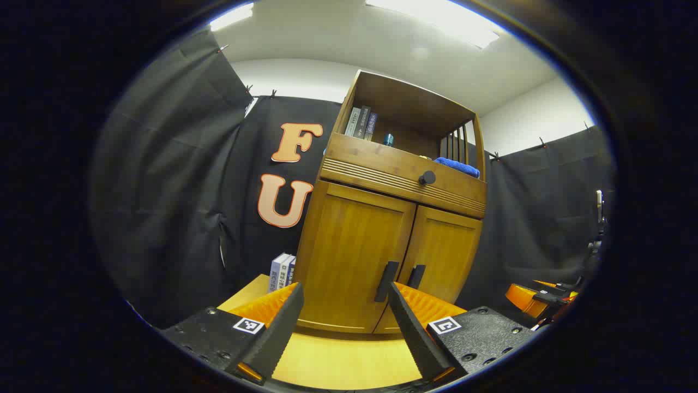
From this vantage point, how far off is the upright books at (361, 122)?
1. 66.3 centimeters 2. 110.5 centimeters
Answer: 1.
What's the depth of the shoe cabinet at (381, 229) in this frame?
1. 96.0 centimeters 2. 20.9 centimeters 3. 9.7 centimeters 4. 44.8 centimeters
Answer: 4.
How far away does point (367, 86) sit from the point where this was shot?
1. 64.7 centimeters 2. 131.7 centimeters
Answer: 1.
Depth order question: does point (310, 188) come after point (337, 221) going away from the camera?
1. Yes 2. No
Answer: 1.
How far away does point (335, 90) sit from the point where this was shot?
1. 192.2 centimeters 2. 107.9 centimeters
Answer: 2.
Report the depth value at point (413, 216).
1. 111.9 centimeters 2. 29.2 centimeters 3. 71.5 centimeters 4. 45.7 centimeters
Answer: 4.
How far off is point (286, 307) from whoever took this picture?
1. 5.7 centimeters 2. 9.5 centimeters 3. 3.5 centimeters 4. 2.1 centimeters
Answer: 2.
